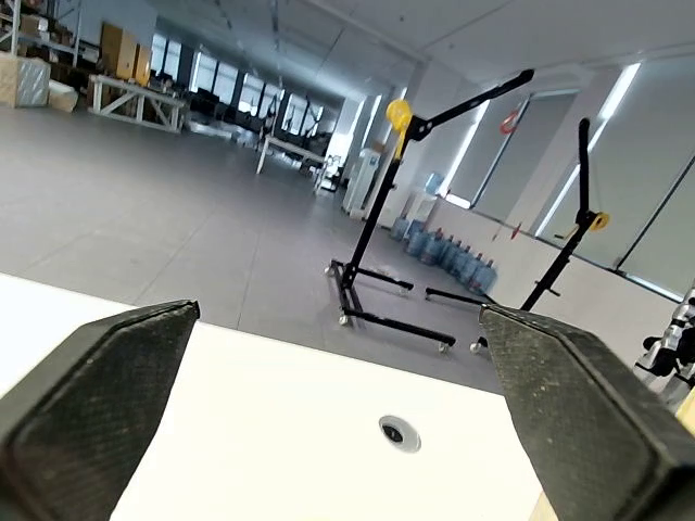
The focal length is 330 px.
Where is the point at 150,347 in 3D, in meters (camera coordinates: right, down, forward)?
(-0.044, 0.014, 0.075)

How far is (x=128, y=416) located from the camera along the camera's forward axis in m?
0.067

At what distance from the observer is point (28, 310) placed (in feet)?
1.200

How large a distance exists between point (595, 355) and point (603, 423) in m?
0.013

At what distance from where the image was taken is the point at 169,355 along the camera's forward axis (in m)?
0.083

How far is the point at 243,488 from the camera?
0.939 feet

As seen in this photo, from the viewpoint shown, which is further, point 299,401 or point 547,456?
point 299,401

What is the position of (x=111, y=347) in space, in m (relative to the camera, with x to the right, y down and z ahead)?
(-0.045, 0.012, 0.063)

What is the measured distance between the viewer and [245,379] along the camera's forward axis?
0.399 meters

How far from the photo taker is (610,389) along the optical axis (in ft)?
0.183

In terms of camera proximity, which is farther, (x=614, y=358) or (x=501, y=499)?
(x=501, y=499)

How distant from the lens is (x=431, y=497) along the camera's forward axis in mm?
350

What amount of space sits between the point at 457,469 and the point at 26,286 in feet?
1.859

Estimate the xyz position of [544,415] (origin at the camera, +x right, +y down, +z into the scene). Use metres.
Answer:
(0.041, 0.027, 0.069)

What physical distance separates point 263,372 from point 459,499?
0.879 ft

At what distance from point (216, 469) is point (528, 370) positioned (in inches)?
11.99

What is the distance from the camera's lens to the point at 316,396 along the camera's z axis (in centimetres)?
42.0

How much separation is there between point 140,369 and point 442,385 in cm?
54.3

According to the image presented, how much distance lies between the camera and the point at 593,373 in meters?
0.059

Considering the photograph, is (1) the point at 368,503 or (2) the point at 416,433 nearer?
(1) the point at 368,503

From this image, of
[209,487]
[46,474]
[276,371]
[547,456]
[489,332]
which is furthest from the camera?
[276,371]

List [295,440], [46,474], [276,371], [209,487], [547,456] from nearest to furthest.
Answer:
[46,474], [547,456], [209,487], [295,440], [276,371]

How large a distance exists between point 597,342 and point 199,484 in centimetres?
31.3
